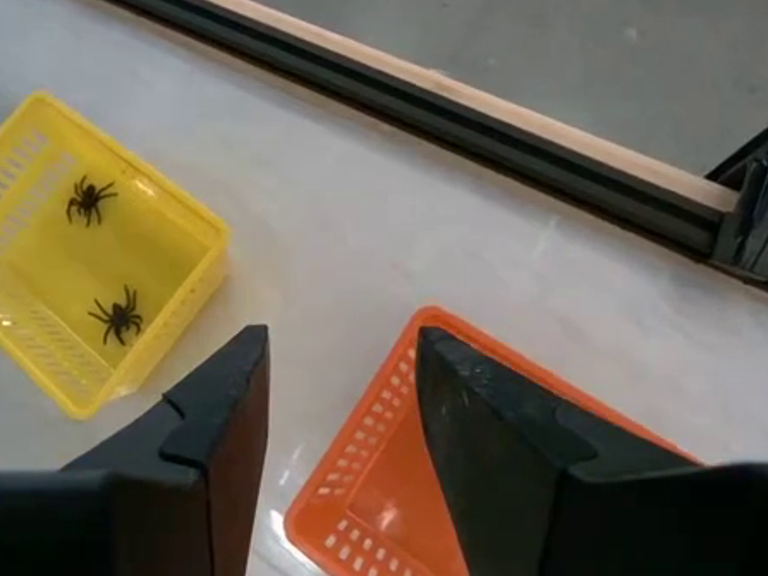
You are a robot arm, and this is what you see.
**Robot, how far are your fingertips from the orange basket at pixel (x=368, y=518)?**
189 millimetres

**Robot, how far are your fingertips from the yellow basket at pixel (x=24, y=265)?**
295 millimetres

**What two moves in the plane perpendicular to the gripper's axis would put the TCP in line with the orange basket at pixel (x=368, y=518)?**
right 20 millimetres; down 150 millimetres

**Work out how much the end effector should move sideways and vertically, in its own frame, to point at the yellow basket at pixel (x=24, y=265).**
left 181 millimetres; down 65 millimetres

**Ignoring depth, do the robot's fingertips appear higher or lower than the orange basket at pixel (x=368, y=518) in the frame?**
higher

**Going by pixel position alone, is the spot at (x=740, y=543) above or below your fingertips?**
below

